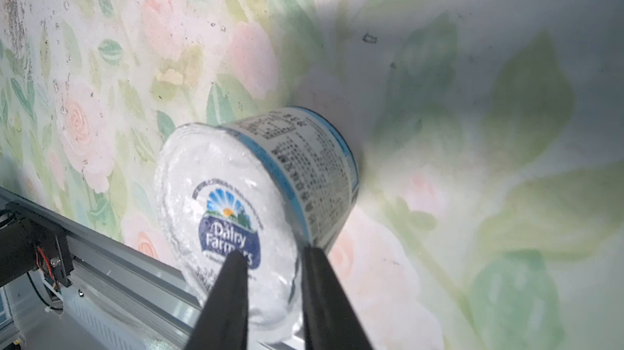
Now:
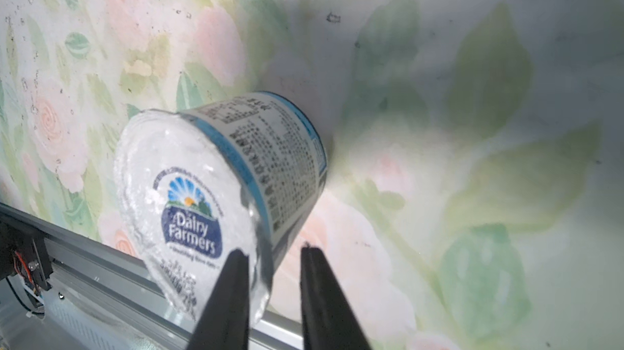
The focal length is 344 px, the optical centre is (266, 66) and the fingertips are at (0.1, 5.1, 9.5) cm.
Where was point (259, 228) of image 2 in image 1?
[300, 243]
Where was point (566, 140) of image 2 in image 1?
[607, 171]
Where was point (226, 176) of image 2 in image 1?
[270, 191]
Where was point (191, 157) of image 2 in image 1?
[233, 171]
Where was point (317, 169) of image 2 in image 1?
[350, 186]
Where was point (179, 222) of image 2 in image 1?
[217, 232]
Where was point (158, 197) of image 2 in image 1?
[196, 207]
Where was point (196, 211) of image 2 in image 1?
[235, 222]
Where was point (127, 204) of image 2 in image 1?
[165, 212]
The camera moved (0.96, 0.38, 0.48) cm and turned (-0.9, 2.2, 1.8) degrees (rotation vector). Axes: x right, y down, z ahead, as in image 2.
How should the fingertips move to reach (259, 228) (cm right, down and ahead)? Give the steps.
Match in image 1: (300, 243)
Lens distortion: small
With the camera's turn undone = (300, 243) rotated by (0.9, -2.2, -1.8) degrees = (292, 235)
Disparity in x = 292 - 259 = 33 px
Pixels from centre = 292 - 266 = 26 px
Depth = (focal length × move right - pixels from centre × move ahead) / disparity = (344 × 0.96 - 26 × 0.48) / 33 = (330.24 - 12.48) / 33 = 317.76 / 33 = 9.6 cm
Right of the camera ≈ -0.2 cm
Down from the camera ≈ 4.2 cm
Offset = (right, down, depth) - fingertips = (-0.2, 4.2, 9.6) - (0.1, 5.1, 9.5) = (-0.3, -0.9, 0.1) cm
Would closing now pinch that exact spot? yes
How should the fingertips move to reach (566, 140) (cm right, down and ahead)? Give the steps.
Match in image 1: (607, 171)
Lens distortion: small
With the camera's turn undone = (607, 171) rotated by (0.9, -2.2, -1.8) degrees = (583, 151)
Disparity in x = 583 - 566 = 17 px
Pixels from centre = 583 - 266 = 317 px
Depth = (focal length × move right - pixels from centre × move ahead) / disparity = (344 × 0.96 - 317 × 0.48) / 17 = (330.24 - 152.16) / 17 = 178.08 / 17 = 10.5 cm
Right of the camera ≈ 9.2 cm
Down from the camera ≈ 2.1 cm
Offset = (right, down, depth) - fingertips = (9.2, 2.1, 10.5) - (0.1, 5.1, 9.5) = (9.1, -3.0, 1.0) cm
Would closing now pinch that exact spot? no
